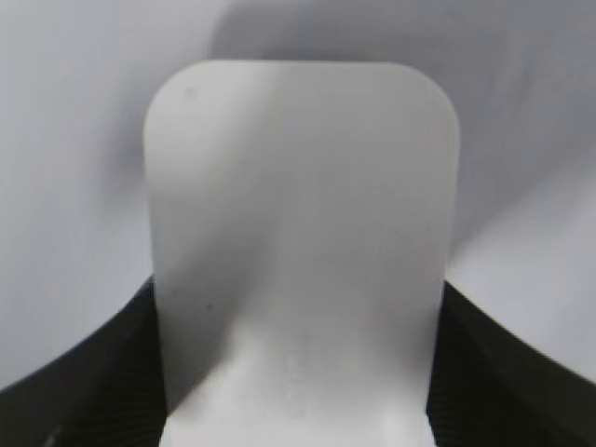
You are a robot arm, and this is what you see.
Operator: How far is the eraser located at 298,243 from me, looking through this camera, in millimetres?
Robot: About 93 millimetres
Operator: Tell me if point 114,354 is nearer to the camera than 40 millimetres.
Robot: Nope
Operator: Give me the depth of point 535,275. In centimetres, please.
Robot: About 15.6 centimetres
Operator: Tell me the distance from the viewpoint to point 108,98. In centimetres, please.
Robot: About 14.5 centimetres
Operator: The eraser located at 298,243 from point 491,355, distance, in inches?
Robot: About 1.6 inches
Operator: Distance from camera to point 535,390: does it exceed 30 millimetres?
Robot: Yep
